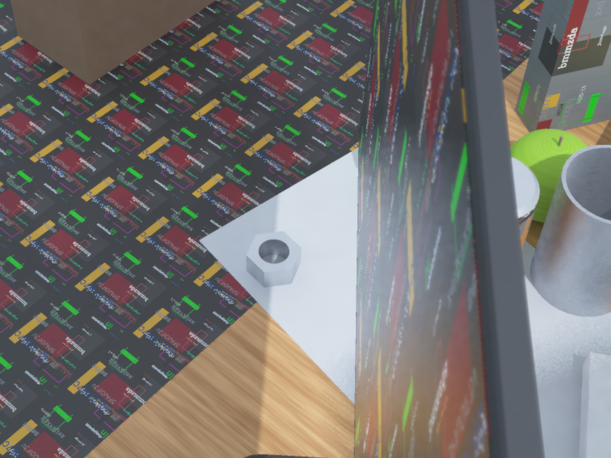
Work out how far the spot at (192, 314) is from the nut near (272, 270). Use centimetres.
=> Estimated: 115 cm.
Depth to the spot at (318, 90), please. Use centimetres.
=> About 235 cm from the camera.
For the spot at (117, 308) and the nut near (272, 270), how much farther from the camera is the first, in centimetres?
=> 113 cm.
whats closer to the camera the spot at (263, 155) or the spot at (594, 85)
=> Pretty sure it's the spot at (594, 85).
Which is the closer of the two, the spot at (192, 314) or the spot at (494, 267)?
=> The spot at (494, 267) is closer.
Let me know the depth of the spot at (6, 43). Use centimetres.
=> 240 cm or so.
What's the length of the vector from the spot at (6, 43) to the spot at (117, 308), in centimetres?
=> I get 79 cm.
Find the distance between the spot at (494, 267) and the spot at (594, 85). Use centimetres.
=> Roughly 76 cm.
